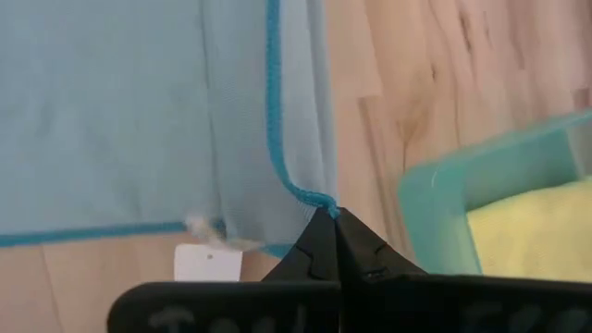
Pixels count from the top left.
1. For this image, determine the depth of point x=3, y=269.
15.2 cm.
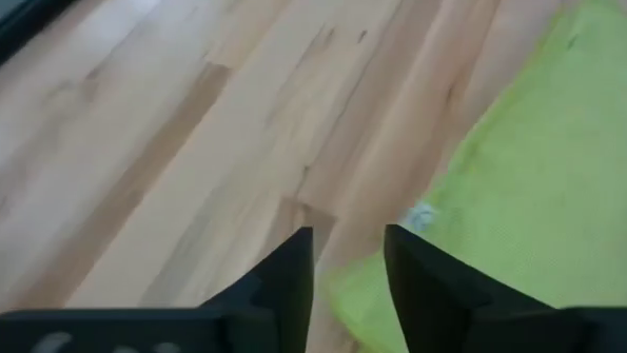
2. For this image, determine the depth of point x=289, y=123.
25.2 cm.
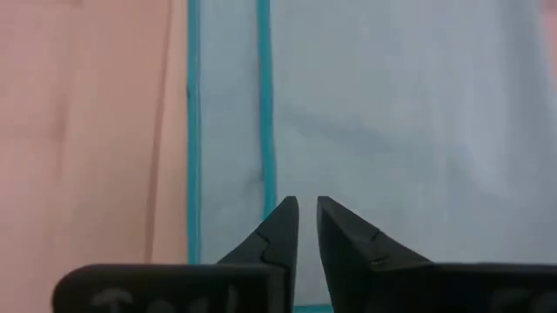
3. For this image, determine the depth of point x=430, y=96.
16.4 cm.
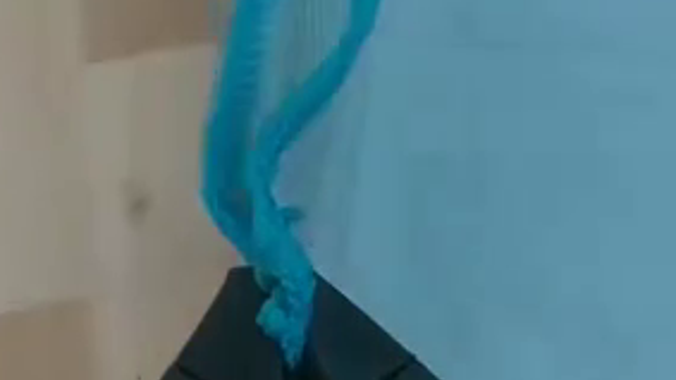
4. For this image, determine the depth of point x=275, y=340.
8.4 cm.
